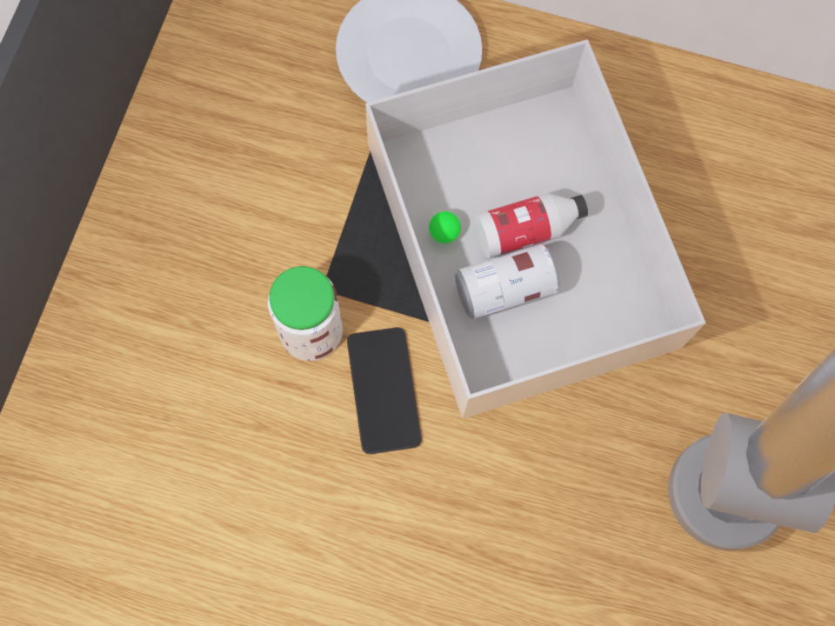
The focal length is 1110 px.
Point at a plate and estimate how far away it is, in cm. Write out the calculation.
Pixel: (405, 45)
Edges: (336, 59), (473, 20)
Apparent size = sqrt((473 - 336)^2 + (59 - 20)^2) = 142 px
Actual size: about 20.0 cm
Depth = focal length * actual size / apparent size = 1110 * 20.0 / 142 = 156.3 cm
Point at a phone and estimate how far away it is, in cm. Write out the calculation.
Pixel: (384, 390)
Edges: (375, 330), (392, 450)
Apparent size = sqrt((392 - 375)^2 + (450 - 330)^2) = 121 px
Actual size: about 15.6 cm
Depth = focal length * actual size / apparent size = 1110 * 15.6 / 121 = 143.1 cm
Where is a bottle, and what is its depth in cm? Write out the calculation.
Pixel: (527, 223)
Edges: (478, 237), (586, 204)
Apparent size = sqrt((586 - 478)^2 + (237 - 204)^2) = 113 px
Actual size: about 14.8 cm
Depth = focal length * actual size / apparent size = 1110 * 14.8 / 113 = 145.4 cm
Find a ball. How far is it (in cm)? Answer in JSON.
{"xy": [444, 227], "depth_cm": 143.6}
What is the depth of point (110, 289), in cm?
145.0
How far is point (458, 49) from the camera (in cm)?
154.8
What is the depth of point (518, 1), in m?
2.597
